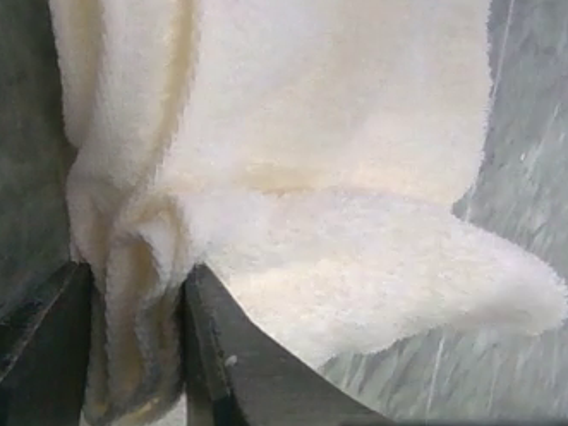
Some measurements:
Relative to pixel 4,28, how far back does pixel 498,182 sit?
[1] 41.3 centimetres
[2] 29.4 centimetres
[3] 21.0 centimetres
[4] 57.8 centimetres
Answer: [3]
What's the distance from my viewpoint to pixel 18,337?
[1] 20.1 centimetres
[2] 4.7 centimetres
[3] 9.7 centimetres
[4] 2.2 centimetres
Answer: [3]
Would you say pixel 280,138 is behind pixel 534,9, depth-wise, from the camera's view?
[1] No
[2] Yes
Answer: [1]
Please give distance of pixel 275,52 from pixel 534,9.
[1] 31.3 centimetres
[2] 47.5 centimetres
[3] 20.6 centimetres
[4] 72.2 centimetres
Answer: [3]
